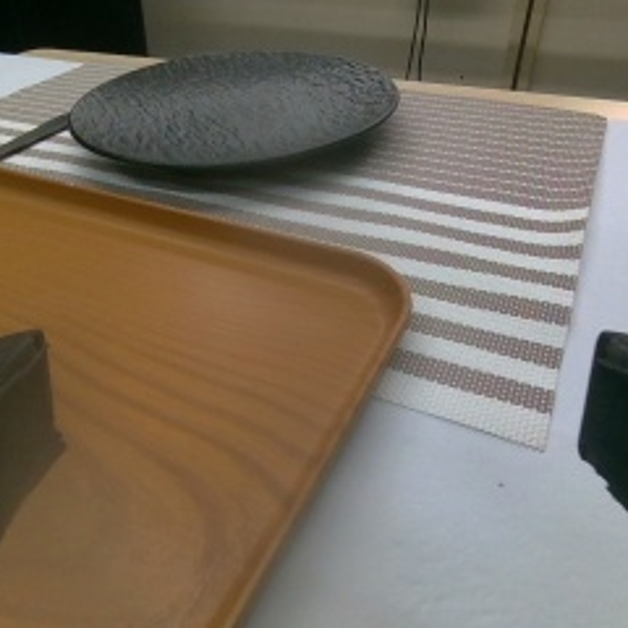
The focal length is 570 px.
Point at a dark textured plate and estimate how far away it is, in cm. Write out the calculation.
Position in the image: (228, 111)
Endpoints: (71, 120), (397, 98)
Span in pixels = sqrt((397 - 71)^2 + (120 - 98)^2) = 327 px
Real span: about 20.0 cm
Distance from the camera = focal length * real span / span in pixels = 570 * 20.0 / 327 = 34.9 cm
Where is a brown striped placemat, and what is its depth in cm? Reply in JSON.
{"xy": [453, 197], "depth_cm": 28.8}
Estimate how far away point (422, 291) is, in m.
0.231
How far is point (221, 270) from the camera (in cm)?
24.6
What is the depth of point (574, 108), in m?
0.394
